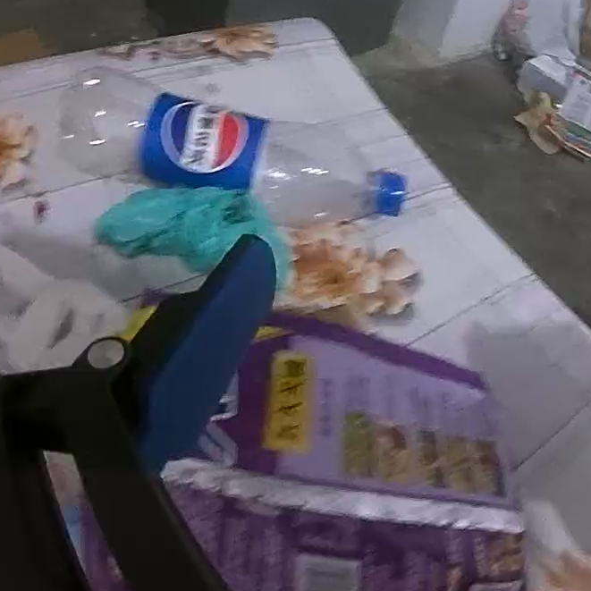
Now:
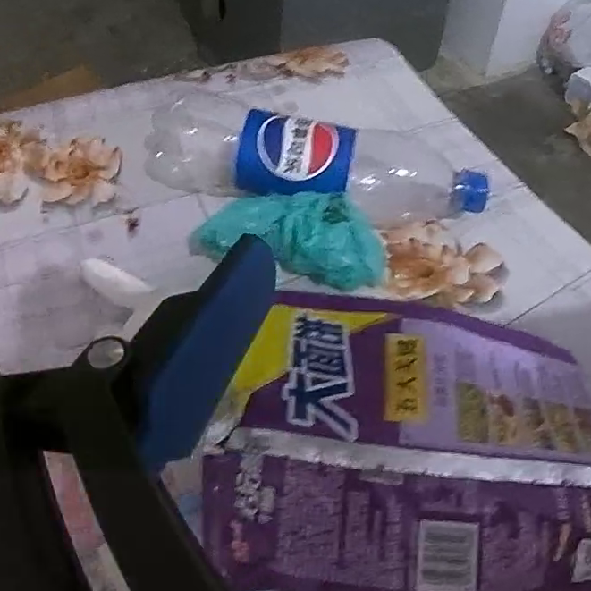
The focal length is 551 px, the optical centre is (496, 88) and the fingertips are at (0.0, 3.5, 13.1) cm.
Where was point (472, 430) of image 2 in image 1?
[357, 464]
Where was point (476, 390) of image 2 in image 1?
[366, 419]
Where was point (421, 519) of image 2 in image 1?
[300, 552]
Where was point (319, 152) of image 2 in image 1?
[225, 144]
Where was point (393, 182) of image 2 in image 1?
[306, 179]
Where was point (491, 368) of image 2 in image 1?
[386, 395]
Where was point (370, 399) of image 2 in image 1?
[251, 423]
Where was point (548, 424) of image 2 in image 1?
[443, 459]
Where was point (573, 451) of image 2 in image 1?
[468, 490]
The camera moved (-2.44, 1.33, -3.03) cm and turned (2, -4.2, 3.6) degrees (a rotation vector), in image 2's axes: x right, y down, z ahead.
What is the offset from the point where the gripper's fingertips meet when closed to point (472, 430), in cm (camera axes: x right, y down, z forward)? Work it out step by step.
Match in image 1: (357, 464)
Lens distortion: too large to triangulate
Depth ≈ 21.7 cm
Right of the camera ≈ -1.1 cm
Down from the camera ≈ 15.7 cm
Offset = (right, down, depth) - fingertips = (-1.1, 15.7, 21.7) - (0.0, 3.5, 13.1) = (-1.1, 12.2, 8.6) cm
Between the fingers? no
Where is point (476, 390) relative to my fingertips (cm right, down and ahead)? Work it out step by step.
Match in image 1: (366, 419)
Lens distortion: too large to triangulate
Depth ≈ 24.1 cm
Right of the camera ≈ -1.0 cm
Down from the camera ≈ 14.8 cm
Offset = (right, down, depth) - fingertips = (-1.0, 14.8, 24.1) - (0.0, 3.5, 13.1) = (-1.0, 11.3, 11.0) cm
Between the fingers? no
